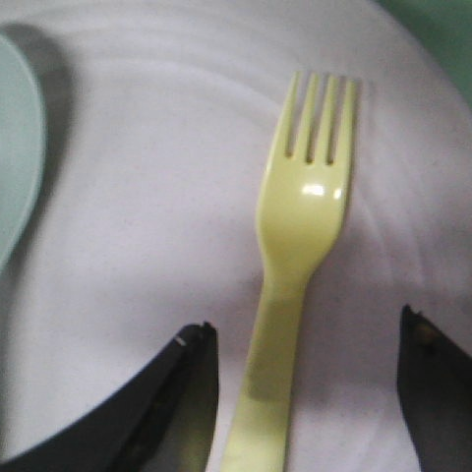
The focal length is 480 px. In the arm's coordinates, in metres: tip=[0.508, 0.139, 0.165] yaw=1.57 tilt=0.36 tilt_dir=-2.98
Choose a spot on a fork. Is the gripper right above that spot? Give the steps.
Fork: at (302, 204)
Where the gripper would land: (313, 329)
Offset right in the picture ≈ -0.002 m
Offset up in the picture ≈ 0.037 m
Picture right, in the arm's axes = (cos(yaw), sin(yaw)) = (cos(1.57), sin(1.57)) = (0.001, 1.000)
Picture up, in the arm's axes = (-sin(yaw), cos(yaw)) = (-1.000, 0.001)
Move = offset right × picture right + offset up × picture up = -0.002 × (0.001, 1.000) + 0.037 × (-1.000, 0.001) = (-0.037, -0.002) m
New position = tip + move = (0.508, 0.139) + (-0.037, -0.002) = (0.471, 0.137) m
Length of the move = √((-0.037)² + (-0.002)²) = 0.037 m
Lined up (within 0.02 m)? 0.037 ≥ 0.02, so no
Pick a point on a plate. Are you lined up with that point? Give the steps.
Plate: at (171, 88)
Where the gripper would land: (313, 329)
Offset right in the picture ≈ -0.042 m
Offset up in the picture ≈ 0.075 m
Picture right, in the arm's axes = (cos(yaw), sin(yaw)) = (cos(1.57), sin(1.57)) = (0.001, 1.000)
Picture up, in the arm's axes = (-sin(yaw), cos(yaw)) = (-1.000, 0.001)
Move = offset right × picture right + offset up × picture up = -0.042 × (0.001, 1.000) + 0.075 × (-1.000, 0.001) = (-0.075, -0.042) m
New position = tip + move = (0.508, 0.139) + (-0.075, -0.042) = (0.433, 0.097) m
Length of the move = √((-0.075)² + (-0.042)²) = 0.086 m
Lined up (within 0.02 m)? 0.086 ≥ 0.02, so no
